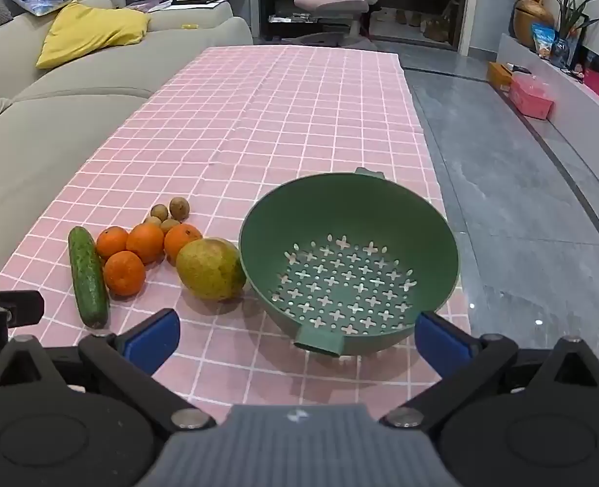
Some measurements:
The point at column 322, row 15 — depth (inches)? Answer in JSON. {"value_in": 79.1}
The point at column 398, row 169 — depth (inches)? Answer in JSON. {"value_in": 21.0}
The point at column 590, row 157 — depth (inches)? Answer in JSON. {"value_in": 52.1}
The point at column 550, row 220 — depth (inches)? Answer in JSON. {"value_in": 42.3}
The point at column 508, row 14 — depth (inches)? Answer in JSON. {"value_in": 85.1}
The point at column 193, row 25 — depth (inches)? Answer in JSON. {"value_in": 52.5}
